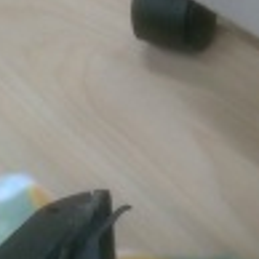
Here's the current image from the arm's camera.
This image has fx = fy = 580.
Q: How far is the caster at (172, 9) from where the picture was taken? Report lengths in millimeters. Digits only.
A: 257
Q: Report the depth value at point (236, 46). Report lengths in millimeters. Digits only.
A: 271
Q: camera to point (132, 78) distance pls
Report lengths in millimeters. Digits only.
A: 275
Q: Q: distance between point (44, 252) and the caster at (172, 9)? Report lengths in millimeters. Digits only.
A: 192
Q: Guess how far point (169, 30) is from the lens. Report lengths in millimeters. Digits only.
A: 262
